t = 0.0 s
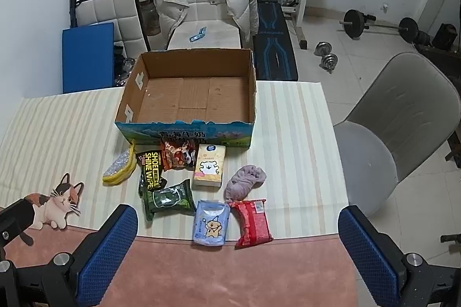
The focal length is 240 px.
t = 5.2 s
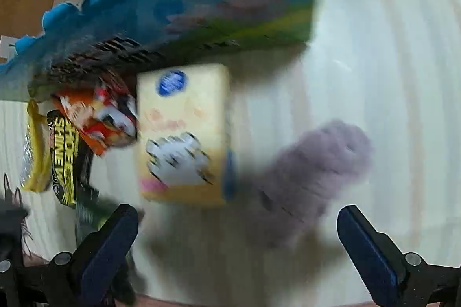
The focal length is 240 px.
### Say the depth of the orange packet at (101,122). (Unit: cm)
The camera is 16.6 cm from the orange packet at (101,122).

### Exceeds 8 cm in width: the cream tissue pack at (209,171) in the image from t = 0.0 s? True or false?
False.

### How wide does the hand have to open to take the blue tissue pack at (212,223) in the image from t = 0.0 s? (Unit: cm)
Looks like 6.7 cm.

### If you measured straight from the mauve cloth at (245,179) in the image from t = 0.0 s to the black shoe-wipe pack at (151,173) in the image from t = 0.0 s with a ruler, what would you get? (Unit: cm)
The distance is about 21.3 cm.

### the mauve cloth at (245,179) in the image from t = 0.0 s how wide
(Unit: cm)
I'd estimate 5.2 cm.

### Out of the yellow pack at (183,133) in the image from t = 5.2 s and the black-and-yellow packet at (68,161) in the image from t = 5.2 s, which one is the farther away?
The black-and-yellow packet, by depth.

